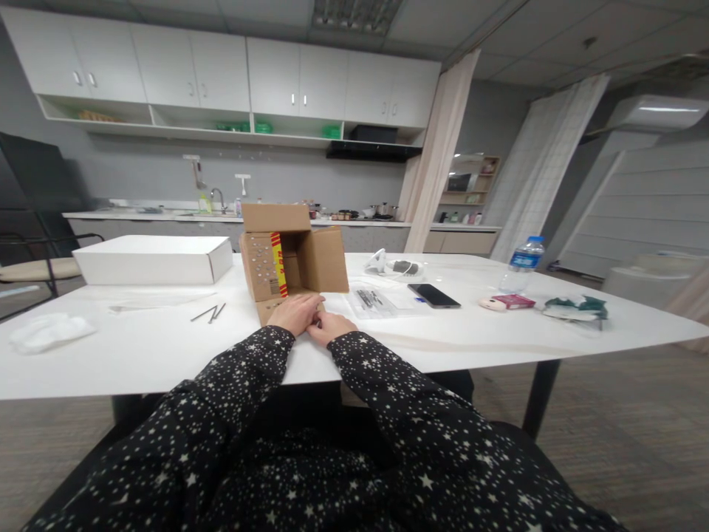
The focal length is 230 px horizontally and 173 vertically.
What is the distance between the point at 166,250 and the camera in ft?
2.003

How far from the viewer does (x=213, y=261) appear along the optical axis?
65.3 centimetres

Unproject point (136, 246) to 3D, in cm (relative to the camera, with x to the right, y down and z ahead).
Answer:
(-65.3, -7.8, 62.0)

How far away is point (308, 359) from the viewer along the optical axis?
14.97 inches

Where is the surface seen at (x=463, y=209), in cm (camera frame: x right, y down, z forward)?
(149.3, -104.6, 349.8)

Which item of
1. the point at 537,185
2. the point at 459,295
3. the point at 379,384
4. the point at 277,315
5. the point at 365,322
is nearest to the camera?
the point at 379,384

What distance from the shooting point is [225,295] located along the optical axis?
598 mm

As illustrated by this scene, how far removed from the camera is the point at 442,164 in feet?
7.212

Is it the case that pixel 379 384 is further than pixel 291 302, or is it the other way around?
pixel 291 302

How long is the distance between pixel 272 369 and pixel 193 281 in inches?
19.64

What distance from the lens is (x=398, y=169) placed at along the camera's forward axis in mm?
2792

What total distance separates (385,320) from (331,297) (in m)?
0.182

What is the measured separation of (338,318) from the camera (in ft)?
1.413

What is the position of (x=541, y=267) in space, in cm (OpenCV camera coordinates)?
(315.8, 5.8, 441.2)

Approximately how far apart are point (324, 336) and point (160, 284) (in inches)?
23.64

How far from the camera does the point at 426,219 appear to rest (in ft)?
7.989

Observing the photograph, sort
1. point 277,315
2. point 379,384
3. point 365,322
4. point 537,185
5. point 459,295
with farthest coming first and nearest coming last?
1. point 537,185
2. point 459,295
3. point 365,322
4. point 277,315
5. point 379,384

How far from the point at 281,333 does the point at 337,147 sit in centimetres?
241.5

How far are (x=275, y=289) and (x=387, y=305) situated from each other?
290 mm

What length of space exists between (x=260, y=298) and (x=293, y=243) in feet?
0.845

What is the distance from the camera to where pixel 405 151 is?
2409 millimetres
